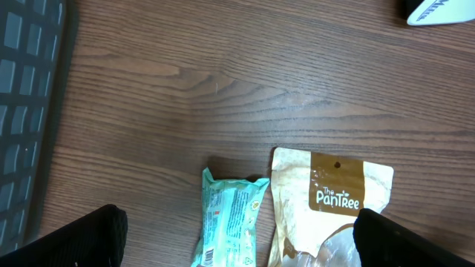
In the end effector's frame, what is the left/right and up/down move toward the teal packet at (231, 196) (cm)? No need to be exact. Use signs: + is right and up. -1, -11
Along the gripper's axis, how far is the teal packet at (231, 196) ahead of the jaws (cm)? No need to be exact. 14
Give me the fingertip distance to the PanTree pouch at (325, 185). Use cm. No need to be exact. 21
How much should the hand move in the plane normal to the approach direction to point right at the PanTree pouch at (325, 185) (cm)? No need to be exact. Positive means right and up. 10, -10
